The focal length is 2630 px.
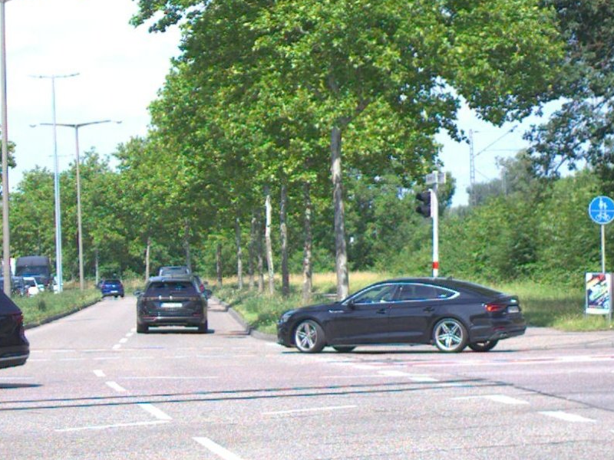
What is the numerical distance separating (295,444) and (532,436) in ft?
6.69

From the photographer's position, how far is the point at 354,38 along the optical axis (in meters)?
56.8

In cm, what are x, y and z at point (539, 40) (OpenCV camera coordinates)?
(503, -408, 5729)

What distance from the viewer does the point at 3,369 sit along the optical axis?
1276 inches

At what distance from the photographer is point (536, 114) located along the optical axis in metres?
58.4

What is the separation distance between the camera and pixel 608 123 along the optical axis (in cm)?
6617

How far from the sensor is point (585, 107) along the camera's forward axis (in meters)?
72.2

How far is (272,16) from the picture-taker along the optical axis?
199 feet

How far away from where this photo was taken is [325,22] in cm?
5825

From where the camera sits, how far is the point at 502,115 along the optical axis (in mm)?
62062

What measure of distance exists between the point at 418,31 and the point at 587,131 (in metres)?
11.4

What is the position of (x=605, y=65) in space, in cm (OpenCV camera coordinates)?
(725, -399, 6456)

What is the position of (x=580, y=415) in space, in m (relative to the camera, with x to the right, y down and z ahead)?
(2.56, 1.72, 24.70)

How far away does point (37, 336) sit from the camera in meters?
32.7
